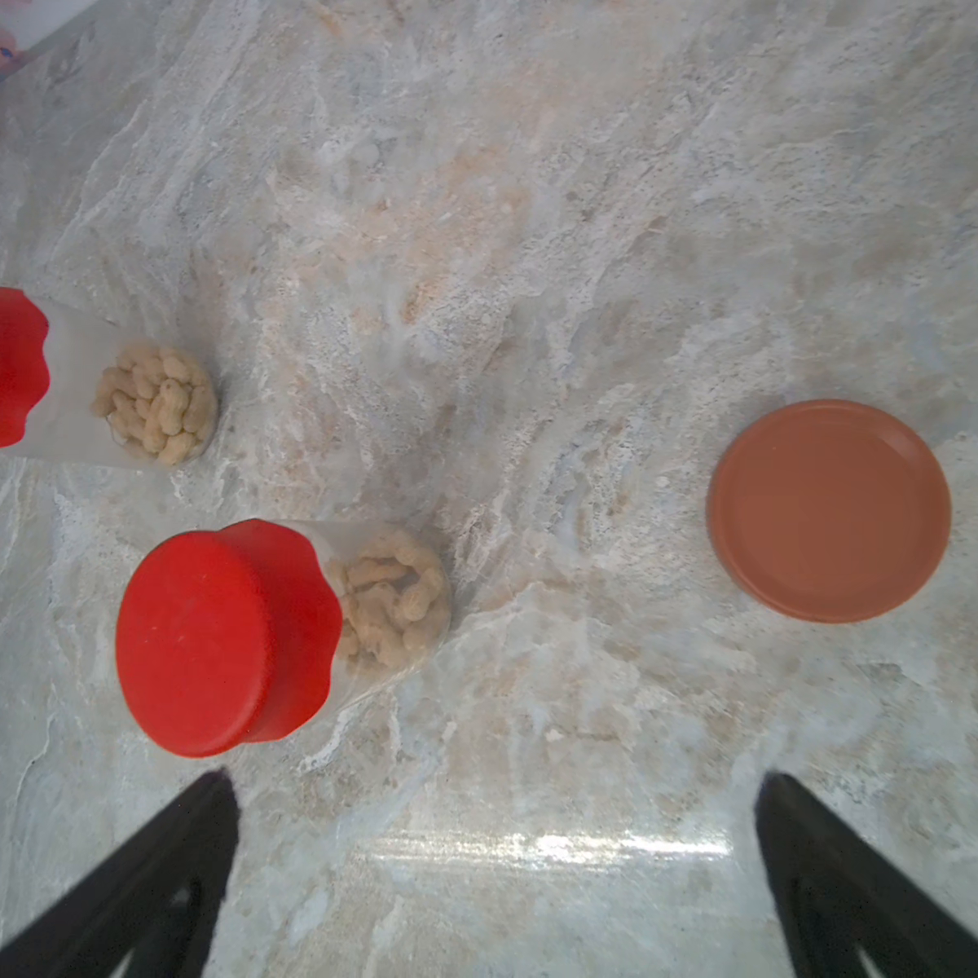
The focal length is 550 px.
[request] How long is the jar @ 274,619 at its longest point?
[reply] 5.1 inches
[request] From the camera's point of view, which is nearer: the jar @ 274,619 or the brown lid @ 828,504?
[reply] The jar
